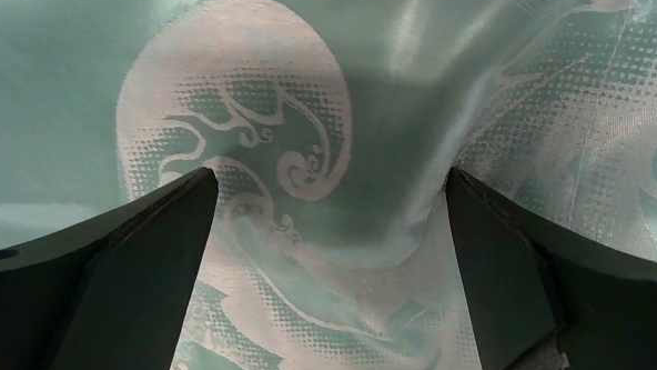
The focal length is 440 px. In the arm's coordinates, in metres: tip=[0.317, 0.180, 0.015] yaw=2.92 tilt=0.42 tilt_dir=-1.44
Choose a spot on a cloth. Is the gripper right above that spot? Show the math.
Cloth: pixel (327, 31)
Going straight down, the gripper lands at: (330, 179)
Gap right in the image ≈ 0.000 m
Gap up in the image ≈ 0.052 m
Image right, in the arm's axes = (cos(yaw), sin(yaw)) = (cos(2.92), sin(2.92)) = (-0.976, 0.220)
Image up, in the arm's axes = (-sin(yaw), cos(yaw)) = (-0.220, -0.976)
Move = gap right × image right + gap up × image up = 0.000 × (-0.976, 0.220) + 0.052 × (-0.220, -0.976) = (-0.011, -0.051) m
Target = tip + move = (0.317, 0.180) + (-0.011, -0.051) = (0.306, 0.129) m
Distance to move = √((-0.011)² + (-0.051)²) = 0.052 m
Lined up (within 0.02 m)? 0.052 ≥ 0.02, so no
